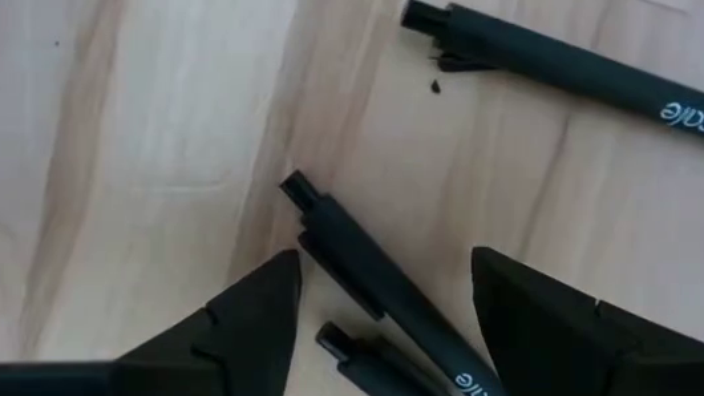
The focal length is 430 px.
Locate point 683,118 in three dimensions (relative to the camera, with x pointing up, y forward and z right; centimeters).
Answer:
(1.6, 8.6, 6.6)

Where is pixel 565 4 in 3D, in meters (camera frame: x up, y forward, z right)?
(0.038, 0.084, 0.042)

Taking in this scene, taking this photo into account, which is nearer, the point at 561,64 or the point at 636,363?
the point at 636,363

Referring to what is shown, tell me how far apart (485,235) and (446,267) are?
1.1cm

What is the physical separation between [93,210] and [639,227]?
11.6cm

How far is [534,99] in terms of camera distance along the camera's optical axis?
0.287ft

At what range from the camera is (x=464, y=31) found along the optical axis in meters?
0.081

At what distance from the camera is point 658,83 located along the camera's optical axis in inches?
3.34

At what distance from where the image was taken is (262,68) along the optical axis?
0.272 feet

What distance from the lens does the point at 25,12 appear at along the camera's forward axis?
78mm

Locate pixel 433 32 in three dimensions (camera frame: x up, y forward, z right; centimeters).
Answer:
(3.2, 8.2, 1.6)

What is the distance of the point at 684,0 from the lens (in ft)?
0.282

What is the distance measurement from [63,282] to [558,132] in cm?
10.8

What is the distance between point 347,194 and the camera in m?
0.089

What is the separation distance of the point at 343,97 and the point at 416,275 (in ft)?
0.133

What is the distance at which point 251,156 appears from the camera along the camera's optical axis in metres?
0.086

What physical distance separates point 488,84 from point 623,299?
5.8 centimetres

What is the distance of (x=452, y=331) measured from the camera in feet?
0.305

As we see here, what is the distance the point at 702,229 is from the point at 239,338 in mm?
100
